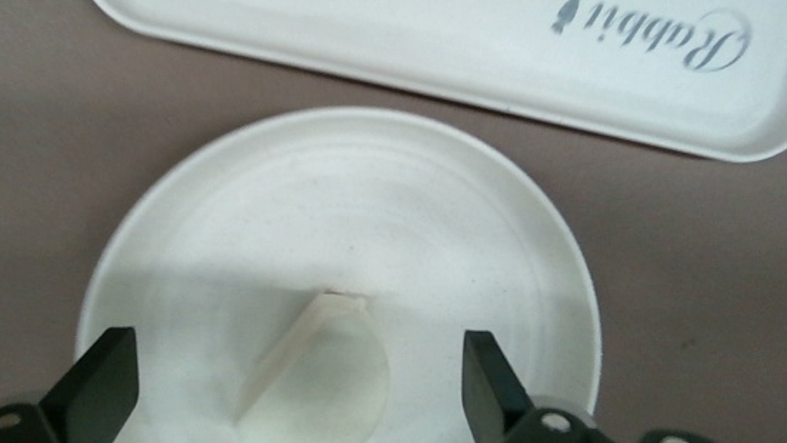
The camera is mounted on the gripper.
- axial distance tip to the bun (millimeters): 41
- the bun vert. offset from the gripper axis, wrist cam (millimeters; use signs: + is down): 31
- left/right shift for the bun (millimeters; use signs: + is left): -4
